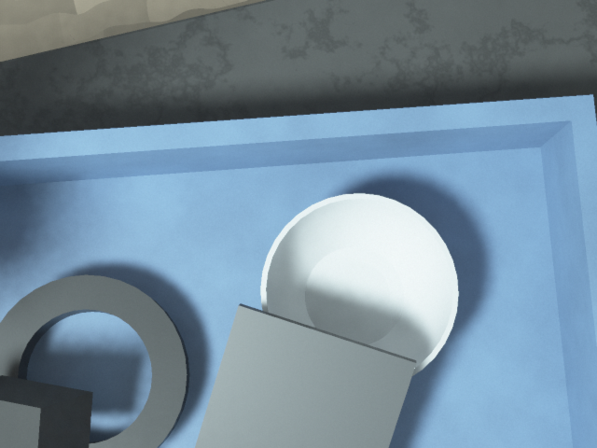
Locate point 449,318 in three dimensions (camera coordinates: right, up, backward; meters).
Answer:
(0.084, -0.053, -0.637)

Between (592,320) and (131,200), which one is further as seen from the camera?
(131,200)

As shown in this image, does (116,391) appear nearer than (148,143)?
No

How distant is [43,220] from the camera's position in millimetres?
682

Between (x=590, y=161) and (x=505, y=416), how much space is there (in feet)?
0.53

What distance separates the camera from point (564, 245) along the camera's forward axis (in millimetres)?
657

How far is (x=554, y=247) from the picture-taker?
26.78 inches

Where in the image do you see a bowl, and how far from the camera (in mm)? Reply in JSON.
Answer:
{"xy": [365, 275], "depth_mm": 678}

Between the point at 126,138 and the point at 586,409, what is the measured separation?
296 mm

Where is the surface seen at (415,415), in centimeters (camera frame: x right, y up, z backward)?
(6.9, -11.3, -67.2)

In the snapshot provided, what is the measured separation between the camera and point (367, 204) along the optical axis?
654mm

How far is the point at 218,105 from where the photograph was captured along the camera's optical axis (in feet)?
2.29

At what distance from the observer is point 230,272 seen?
0.68m

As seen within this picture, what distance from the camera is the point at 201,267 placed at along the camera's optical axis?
0.68 metres

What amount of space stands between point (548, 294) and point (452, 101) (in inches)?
5.18

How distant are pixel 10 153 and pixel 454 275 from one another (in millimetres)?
254

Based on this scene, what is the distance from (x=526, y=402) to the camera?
67.5 cm
